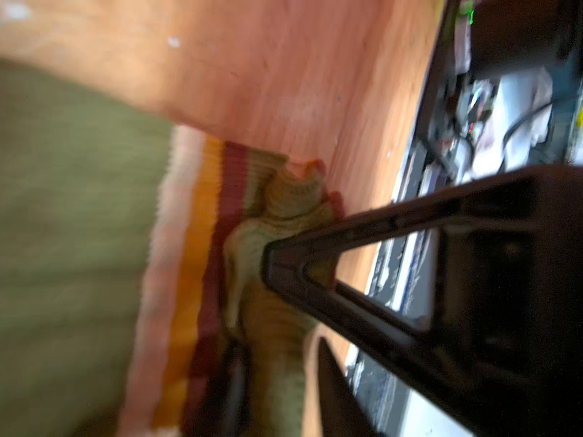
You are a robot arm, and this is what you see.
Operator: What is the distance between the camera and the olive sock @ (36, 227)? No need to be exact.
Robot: Approx. 6 cm.
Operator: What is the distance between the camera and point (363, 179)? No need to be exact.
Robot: Approx. 15 cm.
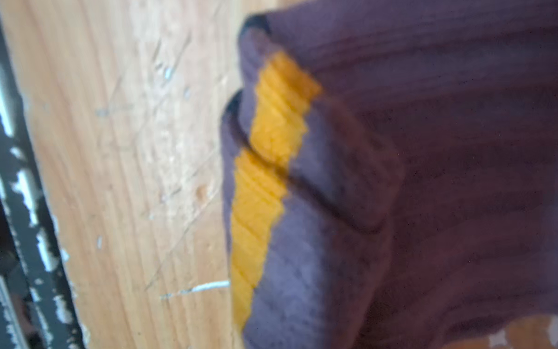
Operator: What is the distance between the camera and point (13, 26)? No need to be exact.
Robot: Approx. 8 cm.
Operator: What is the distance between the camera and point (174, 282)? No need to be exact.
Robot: Approx. 10 cm.
